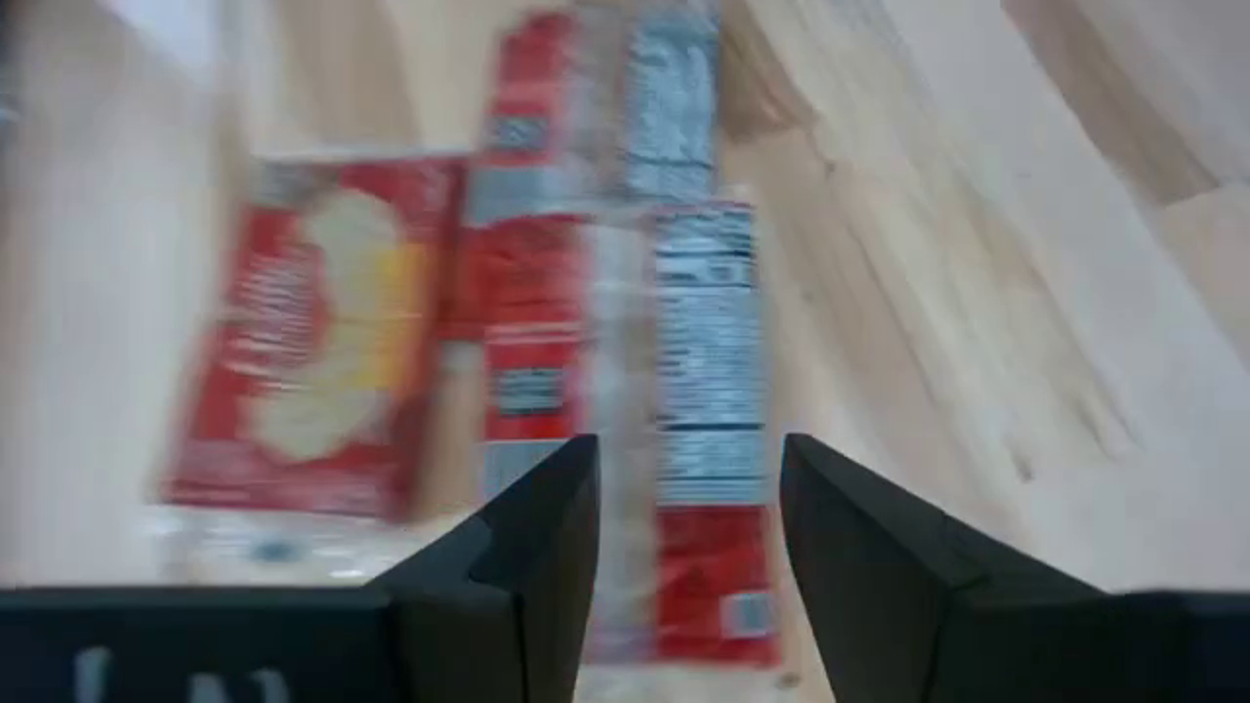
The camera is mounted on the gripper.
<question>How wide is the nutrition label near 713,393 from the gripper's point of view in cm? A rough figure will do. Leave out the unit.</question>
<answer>3</answer>
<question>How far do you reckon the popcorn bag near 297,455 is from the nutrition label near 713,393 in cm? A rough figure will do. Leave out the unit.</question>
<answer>16</answer>
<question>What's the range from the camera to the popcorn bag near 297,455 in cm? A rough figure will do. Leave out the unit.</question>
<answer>25</answer>
